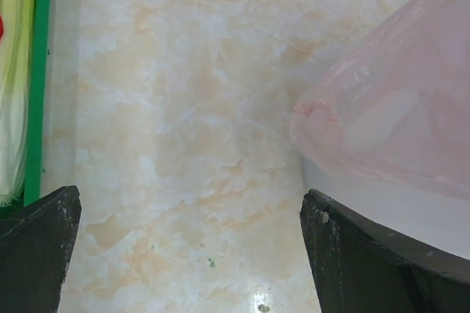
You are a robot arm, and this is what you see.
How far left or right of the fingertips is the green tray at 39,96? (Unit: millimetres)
Something like 128 mm left.
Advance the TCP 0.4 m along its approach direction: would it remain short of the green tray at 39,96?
No.
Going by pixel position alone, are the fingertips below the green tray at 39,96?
Yes.
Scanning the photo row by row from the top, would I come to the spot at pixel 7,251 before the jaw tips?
No.
